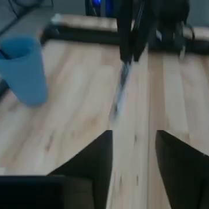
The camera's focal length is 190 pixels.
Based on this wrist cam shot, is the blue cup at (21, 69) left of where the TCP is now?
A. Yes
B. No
A. Yes
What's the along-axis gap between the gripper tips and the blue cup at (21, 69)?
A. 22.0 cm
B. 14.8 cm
A. 22.0 cm
